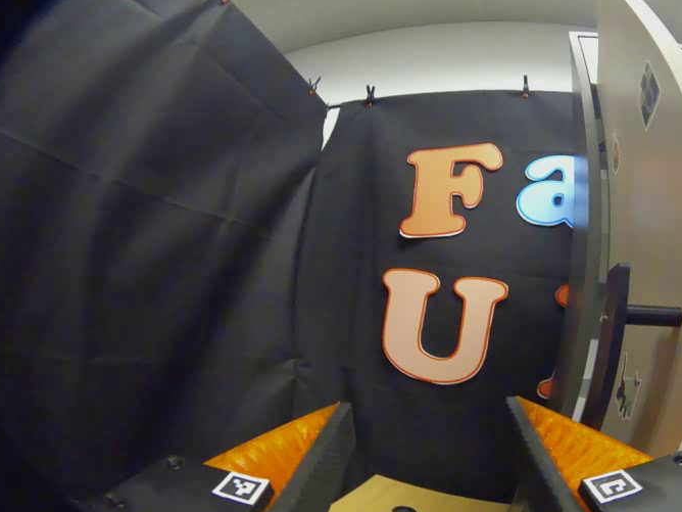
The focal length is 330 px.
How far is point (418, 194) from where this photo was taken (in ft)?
3.034

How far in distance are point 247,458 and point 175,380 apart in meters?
0.672

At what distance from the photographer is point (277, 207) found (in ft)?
3.073

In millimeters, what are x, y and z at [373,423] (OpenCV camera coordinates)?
(67, 583, 886)

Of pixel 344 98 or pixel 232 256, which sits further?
pixel 344 98

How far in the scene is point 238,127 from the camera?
2.622ft

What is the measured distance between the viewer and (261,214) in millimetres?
889

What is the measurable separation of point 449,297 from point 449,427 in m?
0.427

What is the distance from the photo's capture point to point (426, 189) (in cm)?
91.5

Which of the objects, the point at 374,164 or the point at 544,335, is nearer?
the point at 544,335

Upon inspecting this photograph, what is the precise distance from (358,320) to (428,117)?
0.789 m

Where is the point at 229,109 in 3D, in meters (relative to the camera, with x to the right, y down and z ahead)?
(-0.325, -0.429, 0.765)

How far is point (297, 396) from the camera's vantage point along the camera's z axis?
0.886 m

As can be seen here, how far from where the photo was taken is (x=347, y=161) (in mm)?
1062

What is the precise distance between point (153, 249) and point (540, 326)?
0.924 metres

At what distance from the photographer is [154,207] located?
2.004ft

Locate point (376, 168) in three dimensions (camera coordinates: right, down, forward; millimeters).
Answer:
(105, -325, 1030)

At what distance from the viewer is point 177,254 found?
0.663 metres

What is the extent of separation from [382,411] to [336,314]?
0.361 meters

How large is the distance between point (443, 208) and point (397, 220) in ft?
0.463
